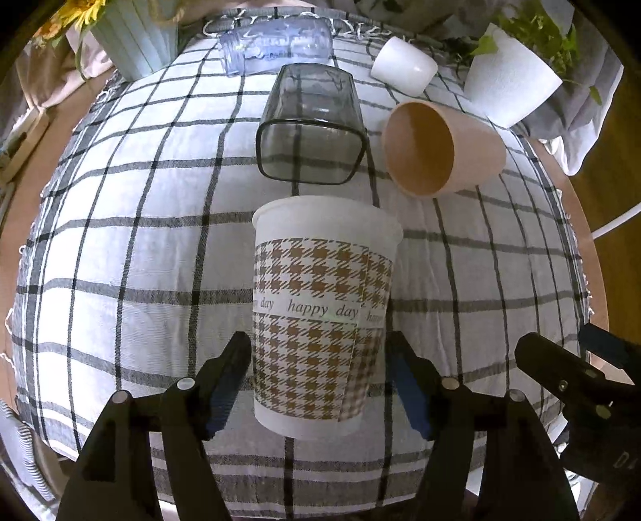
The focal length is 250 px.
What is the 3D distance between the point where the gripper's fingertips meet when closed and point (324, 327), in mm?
49

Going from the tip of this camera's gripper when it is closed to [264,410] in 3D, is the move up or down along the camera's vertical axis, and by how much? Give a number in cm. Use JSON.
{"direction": "down", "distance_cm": 2.3}

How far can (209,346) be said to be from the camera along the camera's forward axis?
130mm

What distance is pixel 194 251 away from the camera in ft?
0.476

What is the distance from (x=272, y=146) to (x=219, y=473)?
9.37 inches

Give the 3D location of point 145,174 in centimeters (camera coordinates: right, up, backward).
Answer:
(-14.3, 8.1, -15.6)

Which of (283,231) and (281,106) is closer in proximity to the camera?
(283,231)

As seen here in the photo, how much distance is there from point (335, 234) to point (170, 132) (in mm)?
203

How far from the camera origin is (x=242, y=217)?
0.512ft

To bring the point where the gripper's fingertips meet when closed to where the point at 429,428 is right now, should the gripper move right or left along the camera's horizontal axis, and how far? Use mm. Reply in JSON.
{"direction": "right", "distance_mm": 35}

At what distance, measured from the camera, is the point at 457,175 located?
13.2cm

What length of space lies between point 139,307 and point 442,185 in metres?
0.216

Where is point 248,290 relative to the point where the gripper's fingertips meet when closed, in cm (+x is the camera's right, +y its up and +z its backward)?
(-4.1, 2.4, -1.3)

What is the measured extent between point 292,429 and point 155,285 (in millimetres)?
121

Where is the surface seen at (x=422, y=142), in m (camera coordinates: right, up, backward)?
(0.081, 0.100, -0.161)

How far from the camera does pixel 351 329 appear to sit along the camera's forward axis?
86 millimetres

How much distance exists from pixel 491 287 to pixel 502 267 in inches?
1.11

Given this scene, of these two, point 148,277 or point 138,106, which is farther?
point 138,106

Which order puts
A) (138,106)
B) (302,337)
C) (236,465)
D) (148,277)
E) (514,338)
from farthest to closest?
1. (138,106)
2. (514,338)
3. (148,277)
4. (236,465)
5. (302,337)

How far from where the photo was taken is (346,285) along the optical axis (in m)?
0.085

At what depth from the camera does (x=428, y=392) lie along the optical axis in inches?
2.72

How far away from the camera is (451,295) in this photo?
0.160 metres

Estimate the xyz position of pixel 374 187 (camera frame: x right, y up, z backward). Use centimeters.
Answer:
(4.3, 6.4, -17.7)

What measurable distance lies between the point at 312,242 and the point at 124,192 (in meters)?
0.179

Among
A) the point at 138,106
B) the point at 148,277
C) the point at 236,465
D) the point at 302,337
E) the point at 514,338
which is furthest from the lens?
the point at 138,106

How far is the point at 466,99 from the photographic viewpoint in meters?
0.268
